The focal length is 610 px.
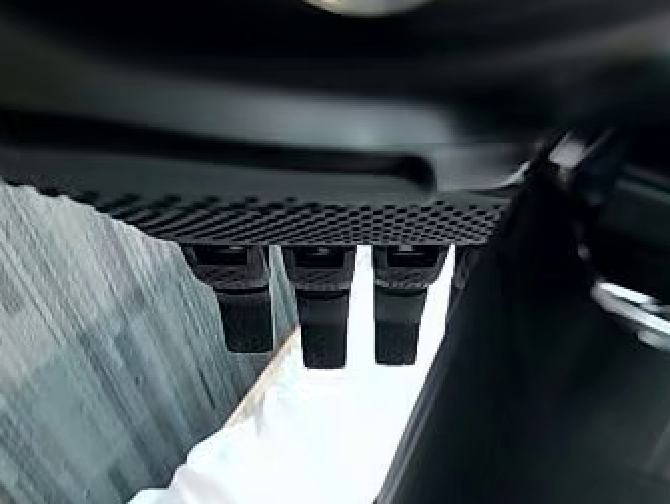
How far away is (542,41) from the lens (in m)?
0.050

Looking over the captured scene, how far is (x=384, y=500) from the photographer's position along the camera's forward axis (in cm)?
6.3

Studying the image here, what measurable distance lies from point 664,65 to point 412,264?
9.7 cm

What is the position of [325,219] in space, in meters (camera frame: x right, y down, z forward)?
(-0.001, -0.004, 0.087)

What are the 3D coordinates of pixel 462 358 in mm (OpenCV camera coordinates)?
(12, 10, 56)

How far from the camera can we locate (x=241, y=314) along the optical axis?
0.174 m

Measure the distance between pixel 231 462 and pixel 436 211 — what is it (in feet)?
1.978

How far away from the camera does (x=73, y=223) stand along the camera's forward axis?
39.97 inches

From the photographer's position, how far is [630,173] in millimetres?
56

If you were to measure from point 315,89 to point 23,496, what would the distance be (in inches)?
44.05

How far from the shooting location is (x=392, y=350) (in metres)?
0.191

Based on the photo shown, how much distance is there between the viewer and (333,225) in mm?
92

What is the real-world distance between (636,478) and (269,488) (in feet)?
2.011

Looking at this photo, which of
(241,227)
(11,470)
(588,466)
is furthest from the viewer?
(11,470)

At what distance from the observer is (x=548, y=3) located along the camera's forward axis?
1.92 inches

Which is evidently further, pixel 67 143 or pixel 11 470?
pixel 11 470

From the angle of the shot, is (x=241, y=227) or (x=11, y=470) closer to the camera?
(x=241, y=227)

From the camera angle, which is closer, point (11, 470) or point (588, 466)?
point (588, 466)

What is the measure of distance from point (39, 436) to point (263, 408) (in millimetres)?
505

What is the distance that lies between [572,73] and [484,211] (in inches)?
1.30

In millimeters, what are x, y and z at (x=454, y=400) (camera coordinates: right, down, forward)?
(11, 14, 55)

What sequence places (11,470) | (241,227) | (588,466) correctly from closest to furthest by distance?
(588,466) → (241,227) → (11,470)

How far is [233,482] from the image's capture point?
610 millimetres
